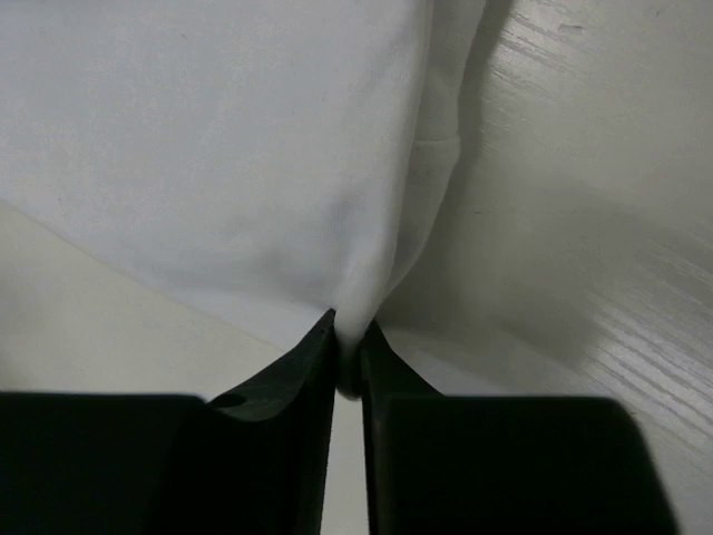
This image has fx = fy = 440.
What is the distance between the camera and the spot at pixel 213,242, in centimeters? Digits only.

16.5

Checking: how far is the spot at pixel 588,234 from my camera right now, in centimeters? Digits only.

10.4

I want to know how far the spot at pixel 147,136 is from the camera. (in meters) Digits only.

0.166

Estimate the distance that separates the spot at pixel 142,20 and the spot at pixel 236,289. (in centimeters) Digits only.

9.9

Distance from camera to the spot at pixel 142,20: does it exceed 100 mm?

Yes

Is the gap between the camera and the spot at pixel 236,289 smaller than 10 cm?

No

